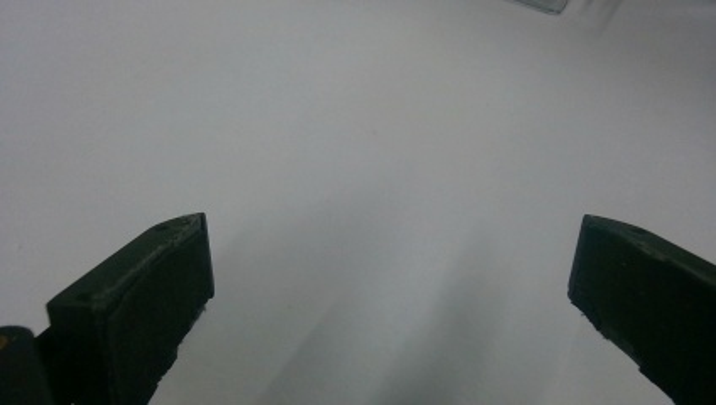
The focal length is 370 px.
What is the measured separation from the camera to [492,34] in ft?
0.864

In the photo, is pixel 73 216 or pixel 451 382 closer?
pixel 451 382

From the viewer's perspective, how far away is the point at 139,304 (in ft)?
0.203

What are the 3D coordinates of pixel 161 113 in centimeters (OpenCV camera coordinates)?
(-11.0, -5.0, 20.4)

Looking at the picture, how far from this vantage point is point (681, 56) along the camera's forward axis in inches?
10.02

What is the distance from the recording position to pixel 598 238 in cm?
8.2

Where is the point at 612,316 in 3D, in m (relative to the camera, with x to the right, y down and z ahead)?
(0.055, 0.025, 0.079)

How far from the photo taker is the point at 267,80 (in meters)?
0.224

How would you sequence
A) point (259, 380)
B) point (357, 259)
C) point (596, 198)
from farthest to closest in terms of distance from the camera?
point (596, 198) > point (357, 259) > point (259, 380)

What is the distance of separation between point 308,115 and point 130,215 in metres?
0.101

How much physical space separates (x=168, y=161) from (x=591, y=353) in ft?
0.670

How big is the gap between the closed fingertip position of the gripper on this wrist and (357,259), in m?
0.046

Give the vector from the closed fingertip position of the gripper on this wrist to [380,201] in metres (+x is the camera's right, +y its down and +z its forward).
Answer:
(0.001, -0.008, 0.060)

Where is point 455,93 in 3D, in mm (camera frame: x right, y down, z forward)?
(59, -67, 223)

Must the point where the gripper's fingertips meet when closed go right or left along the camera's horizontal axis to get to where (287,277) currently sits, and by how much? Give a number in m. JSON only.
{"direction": "left", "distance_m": 0.038}

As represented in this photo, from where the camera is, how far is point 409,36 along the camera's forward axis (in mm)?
259

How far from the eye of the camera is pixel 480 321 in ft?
0.464

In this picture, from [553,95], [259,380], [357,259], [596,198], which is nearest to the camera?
[259,380]

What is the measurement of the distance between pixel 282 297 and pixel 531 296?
0.328 ft

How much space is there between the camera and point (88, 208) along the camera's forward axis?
166 millimetres

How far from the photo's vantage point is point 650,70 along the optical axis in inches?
9.63

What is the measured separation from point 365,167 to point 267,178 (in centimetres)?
4.9

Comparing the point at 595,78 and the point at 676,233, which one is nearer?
the point at 676,233

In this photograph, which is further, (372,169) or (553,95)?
(553,95)

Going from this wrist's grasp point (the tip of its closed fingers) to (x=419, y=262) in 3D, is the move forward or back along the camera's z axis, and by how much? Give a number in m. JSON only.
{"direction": "forward", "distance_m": 0.042}

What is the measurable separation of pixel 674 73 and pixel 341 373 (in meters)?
0.285
